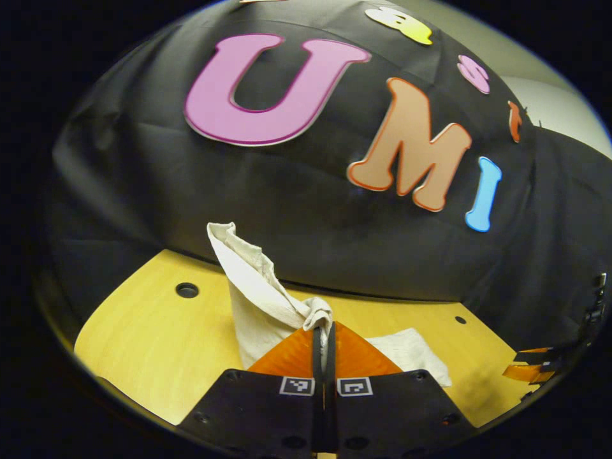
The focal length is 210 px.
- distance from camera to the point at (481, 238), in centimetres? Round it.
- 44 cm
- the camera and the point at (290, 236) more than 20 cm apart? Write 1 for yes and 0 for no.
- 1
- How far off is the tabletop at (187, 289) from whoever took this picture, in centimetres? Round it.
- 36 cm
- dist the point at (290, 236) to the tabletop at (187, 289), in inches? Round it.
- 10 in
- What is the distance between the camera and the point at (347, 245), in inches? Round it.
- 17 in
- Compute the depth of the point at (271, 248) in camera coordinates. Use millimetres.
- 422 mm
